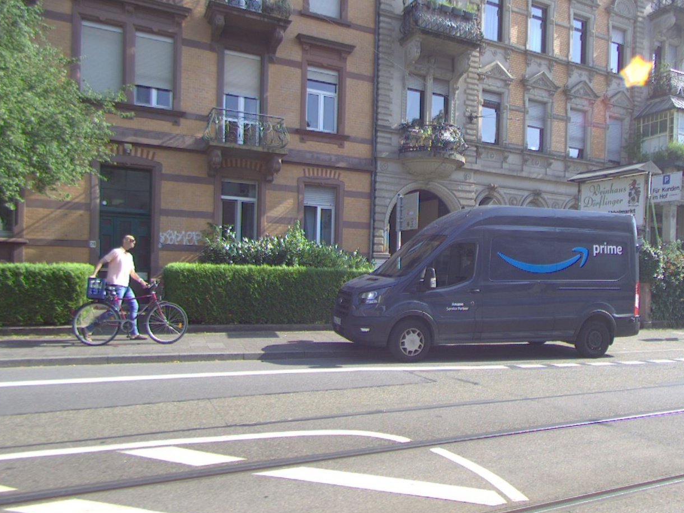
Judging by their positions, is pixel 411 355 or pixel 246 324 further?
pixel 246 324

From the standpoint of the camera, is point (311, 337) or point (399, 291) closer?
point (399, 291)

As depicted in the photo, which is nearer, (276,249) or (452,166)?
(276,249)

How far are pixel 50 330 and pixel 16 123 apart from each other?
351 cm

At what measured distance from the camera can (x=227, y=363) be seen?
27.4 ft

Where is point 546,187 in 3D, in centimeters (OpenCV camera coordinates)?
(817, -265, 2148)

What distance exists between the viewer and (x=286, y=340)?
1037 cm

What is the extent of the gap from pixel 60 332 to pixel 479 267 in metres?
7.61

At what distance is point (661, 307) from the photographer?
609 inches

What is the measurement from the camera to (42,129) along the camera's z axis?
10.6 meters

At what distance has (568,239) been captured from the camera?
9.80 m

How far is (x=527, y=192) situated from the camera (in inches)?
831

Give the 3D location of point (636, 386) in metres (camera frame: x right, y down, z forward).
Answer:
(3.90, 1.66, 6.92)

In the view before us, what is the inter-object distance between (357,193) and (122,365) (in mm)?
11386

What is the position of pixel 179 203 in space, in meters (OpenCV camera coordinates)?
(-4.60, -1.44, 16.27)

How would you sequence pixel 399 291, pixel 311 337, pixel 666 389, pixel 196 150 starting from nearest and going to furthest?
pixel 666 389 → pixel 399 291 → pixel 311 337 → pixel 196 150

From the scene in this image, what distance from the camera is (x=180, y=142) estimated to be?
1617cm

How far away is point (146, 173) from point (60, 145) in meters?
8.03

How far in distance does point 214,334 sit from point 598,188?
42.4ft

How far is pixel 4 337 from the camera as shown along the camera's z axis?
981cm

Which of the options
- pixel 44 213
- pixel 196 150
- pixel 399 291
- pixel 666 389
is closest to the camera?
pixel 666 389

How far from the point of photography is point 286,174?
1751cm

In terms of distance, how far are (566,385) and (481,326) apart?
2.52 meters
